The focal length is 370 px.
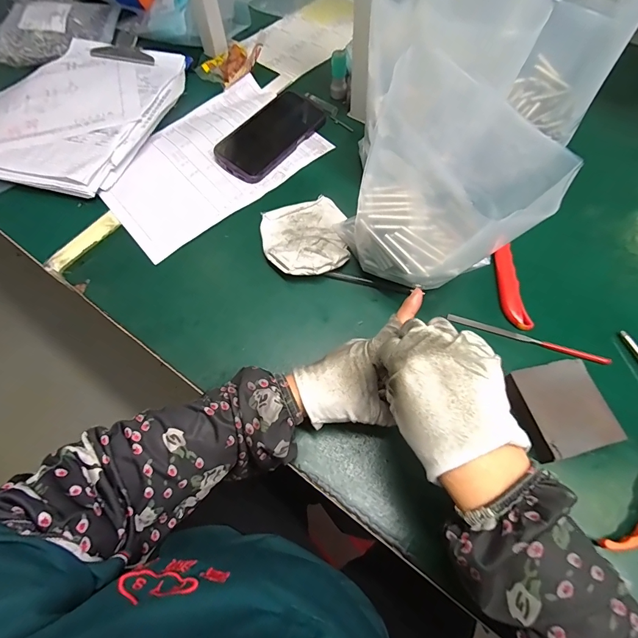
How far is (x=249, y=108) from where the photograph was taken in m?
0.549

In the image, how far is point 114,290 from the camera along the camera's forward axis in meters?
0.432

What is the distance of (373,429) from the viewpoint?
0.351m

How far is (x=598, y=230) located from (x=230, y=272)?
0.457 m

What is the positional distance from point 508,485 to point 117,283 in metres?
0.436

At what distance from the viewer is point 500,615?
0.653ft

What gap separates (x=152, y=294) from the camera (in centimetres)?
43.0

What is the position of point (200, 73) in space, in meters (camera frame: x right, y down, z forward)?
(-0.199, -0.412, 0.617)

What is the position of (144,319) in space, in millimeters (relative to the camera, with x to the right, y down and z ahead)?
(-197, 0, 415)

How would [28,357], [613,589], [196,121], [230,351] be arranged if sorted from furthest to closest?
1. [28,357]
2. [196,121]
3. [230,351]
4. [613,589]

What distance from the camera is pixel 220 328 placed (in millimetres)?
411

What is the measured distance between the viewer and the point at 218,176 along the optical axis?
0.503 metres

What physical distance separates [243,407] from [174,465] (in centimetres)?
6.6

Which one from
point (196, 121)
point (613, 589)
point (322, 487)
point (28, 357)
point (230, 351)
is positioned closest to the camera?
point (613, 589)

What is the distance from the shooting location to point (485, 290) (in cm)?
41.5

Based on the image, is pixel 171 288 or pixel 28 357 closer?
pixel 171 288

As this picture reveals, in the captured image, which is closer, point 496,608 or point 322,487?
point 496,608

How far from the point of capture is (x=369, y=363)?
309mm

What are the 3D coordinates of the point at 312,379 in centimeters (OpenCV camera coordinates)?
(-0.5, 5.2, 31.5)

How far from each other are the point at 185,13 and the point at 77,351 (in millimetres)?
1503

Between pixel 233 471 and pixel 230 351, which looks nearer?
pixel 233 471

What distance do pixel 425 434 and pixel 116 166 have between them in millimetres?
518

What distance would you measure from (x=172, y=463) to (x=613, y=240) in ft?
1.779
